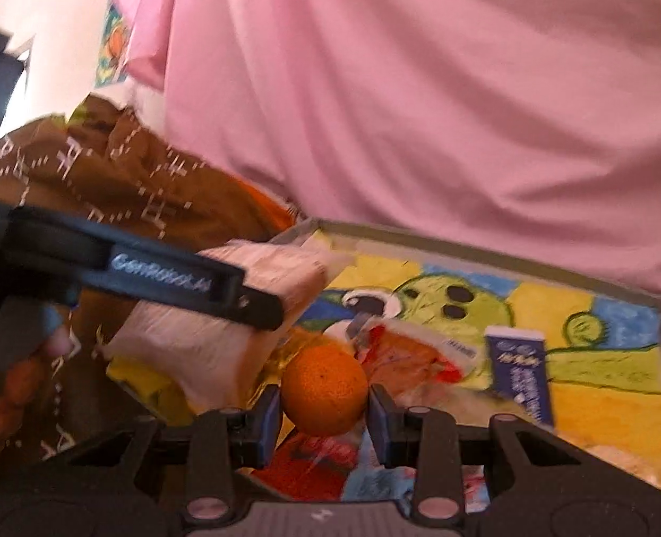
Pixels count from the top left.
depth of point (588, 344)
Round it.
0.24 meters
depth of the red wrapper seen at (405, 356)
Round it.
0.22 meters
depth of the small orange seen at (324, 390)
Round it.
0.12 meters
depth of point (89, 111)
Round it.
0.39 meters
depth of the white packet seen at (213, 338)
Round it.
0.18 meters
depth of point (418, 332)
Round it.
0.27 meters
